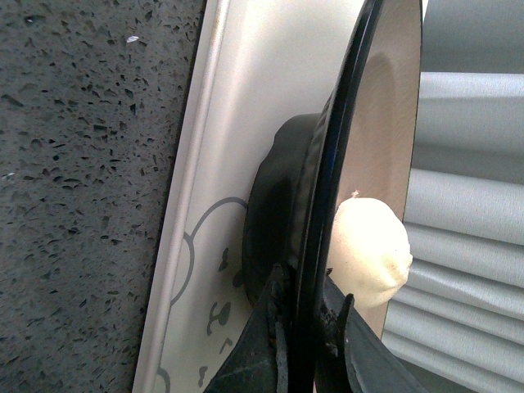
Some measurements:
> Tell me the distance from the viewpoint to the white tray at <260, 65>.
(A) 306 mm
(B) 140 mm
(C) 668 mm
(B)
